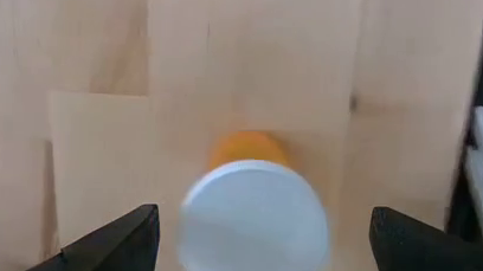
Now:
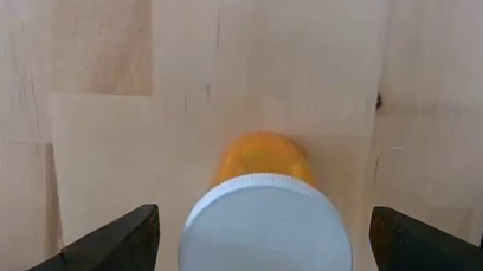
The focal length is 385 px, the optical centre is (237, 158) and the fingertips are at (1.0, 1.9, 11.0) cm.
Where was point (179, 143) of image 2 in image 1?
[171, 141]
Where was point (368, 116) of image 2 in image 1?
[343, 115]
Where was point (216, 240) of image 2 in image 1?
[210, 220]
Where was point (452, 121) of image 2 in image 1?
[417, 120]
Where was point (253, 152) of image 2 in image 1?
[240, 146]
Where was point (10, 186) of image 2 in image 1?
[8, 181]
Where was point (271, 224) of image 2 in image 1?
[259, 204]
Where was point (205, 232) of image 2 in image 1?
[201, 212]
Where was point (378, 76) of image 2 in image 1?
[351, 79]
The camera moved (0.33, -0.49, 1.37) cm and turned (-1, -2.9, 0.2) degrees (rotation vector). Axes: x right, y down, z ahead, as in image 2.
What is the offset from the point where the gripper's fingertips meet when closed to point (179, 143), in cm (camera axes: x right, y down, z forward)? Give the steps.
Match in image 1: (171, 141)
Lens distortion: small
With the camera's turn undone = (171, 141) rotated by (1, 2.9, -0.2) degrees = (191, 135)
Shift in x = 191 - 179 = 12 px
Pixels from centre = 191 - 237 = -46 px
Depth = (focal length * move right - pixels from centre * move ahead) / shift = (385 * 0.33 - (-46) * 1.37) / 12 = (127.05 - (-63.02)) / 12 = 190.07 / 12 = 15.8 cm
Right of the camera = (x - centre x) * depth / focal length = (179 - 237) * 15.8 / 385 = -2.4 cm
Down from the camera = (y - centre y) * depth / focal length = (143 - 158) * 15.8 / 385 = -0.6 cm
From the fingertips = (right, down, depth) - fingertips = (-2.4, -0.6, 15.8) - (1.0, 1.9, 11.0) = (-3.4, -2.5, 4.8) cm
Would closing now pinch that exact spot? no
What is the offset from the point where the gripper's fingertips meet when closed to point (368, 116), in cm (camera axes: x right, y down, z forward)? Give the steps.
Match in image 1: (343, 115)
Lens distortion: small
With the camera's turn undone = (343, 115) rotated by (1, 2.9, -0.2) degrees = (364, 107)
Shift in y = 107 - 116 = -9 px, too small to triangulate
Depth by eye ~ 14.7 cm
Right of the camera = (x - centre x) * depth / focal length = (368 - 237) * 14.7 / 385 = 5.0 cm
Down from the camera = (y - centre y) * depth / focal length = (116 - 158) * 14.7 / 385 = -1.6 cm
From the fingertips = (right, down, depth) - fingertips = (5.0, -1.6, 14.7) - (1.0, 1.9, 11.0) = (4.0, -3.5, 3.7) cm
Would closing now pinch that exact spot? no
